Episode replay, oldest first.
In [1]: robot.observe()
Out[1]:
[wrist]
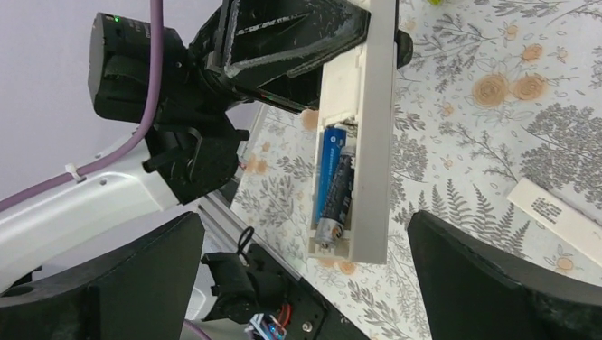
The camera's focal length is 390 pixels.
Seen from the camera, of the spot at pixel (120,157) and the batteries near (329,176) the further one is the spot at pixel (120,157).
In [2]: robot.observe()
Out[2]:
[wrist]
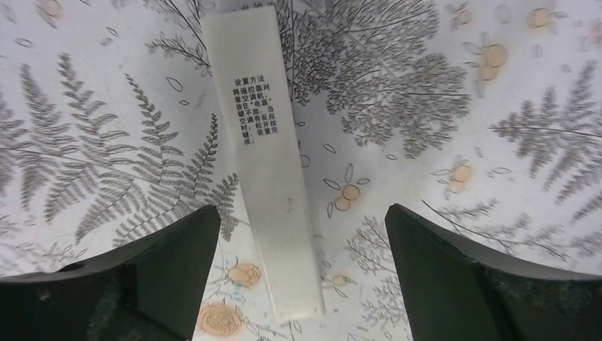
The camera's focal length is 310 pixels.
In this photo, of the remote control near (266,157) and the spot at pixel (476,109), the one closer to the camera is the remote control near (266,157).
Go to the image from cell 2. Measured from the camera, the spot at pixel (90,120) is 0.150 m away.
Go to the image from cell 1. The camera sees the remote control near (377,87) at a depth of 0.166 m.
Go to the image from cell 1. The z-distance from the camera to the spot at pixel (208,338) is 0.590 m.
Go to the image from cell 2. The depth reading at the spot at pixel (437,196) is 0.170 m.
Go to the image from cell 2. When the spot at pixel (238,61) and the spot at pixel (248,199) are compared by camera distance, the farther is the spot at pixel (248,199).
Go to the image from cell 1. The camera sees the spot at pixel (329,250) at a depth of 0.157 m.
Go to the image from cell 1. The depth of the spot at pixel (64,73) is 0.597 m.
